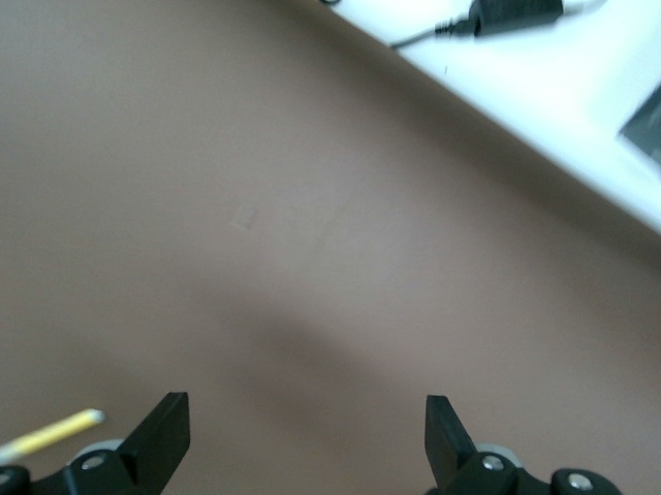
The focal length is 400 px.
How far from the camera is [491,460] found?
0.342ft

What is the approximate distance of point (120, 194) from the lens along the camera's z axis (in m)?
0.499

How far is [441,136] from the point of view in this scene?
49.7 centimetres

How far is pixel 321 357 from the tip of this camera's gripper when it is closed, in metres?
0.332

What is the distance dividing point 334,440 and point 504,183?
1.248ft

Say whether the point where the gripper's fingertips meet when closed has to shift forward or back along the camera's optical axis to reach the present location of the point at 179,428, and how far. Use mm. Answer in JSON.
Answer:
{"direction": "back", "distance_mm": 21}

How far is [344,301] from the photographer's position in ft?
1.612

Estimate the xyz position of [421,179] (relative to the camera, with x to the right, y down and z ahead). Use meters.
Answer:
(0.109, -0.089, 0.496)

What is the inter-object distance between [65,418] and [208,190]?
33.2 cm

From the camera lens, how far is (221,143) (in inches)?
19.65

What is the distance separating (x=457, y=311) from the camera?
49.0cm

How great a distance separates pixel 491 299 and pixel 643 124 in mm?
267

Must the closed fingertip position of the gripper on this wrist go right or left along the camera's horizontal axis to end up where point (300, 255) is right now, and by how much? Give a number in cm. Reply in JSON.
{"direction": "left", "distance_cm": 3.1}

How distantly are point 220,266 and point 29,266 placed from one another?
9.49 inches

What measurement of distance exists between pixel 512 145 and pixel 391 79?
0.172 m

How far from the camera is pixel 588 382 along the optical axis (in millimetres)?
485

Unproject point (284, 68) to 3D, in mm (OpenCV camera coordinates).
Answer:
(-62, -231, 502)

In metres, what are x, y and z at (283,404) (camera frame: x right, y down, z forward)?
(-0.061, 0.187, 0.488)

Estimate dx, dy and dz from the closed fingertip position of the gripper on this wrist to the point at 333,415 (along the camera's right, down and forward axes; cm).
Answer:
(1.0, 13.7, 32.2)

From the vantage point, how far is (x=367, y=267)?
49.3 cm

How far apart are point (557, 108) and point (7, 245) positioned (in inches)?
28.16

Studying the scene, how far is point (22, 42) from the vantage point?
0.505 m
